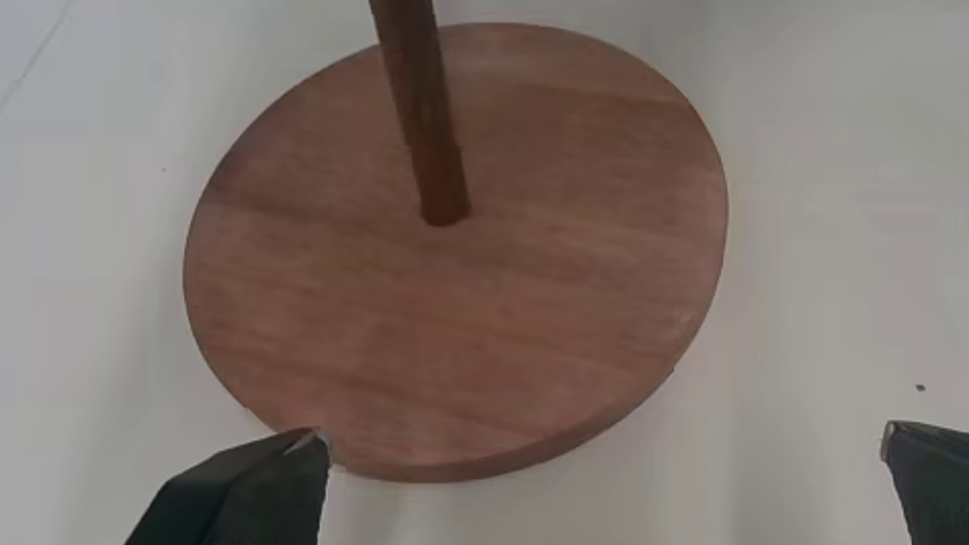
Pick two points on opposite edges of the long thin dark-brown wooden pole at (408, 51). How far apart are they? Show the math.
Real size ≈ 1.2 cm
Opposite edges: (383, 56), (439, 46)
Apparent size = √((439 − 383)² + (56 − 46)²) = 57 px
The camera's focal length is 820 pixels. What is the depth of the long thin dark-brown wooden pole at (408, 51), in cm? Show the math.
Distance from the camera = focal length × real size / apparent size = 820 × 1.2 / 57 = 17.3 cm
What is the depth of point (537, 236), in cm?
20.3
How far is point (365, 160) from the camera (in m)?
0.221
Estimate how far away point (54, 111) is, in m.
0.266
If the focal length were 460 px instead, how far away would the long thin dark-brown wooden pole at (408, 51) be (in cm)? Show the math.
Distance from the camera = focal length × real size / apparent size = 460 × 1.2 / 57 = 9.7 cm
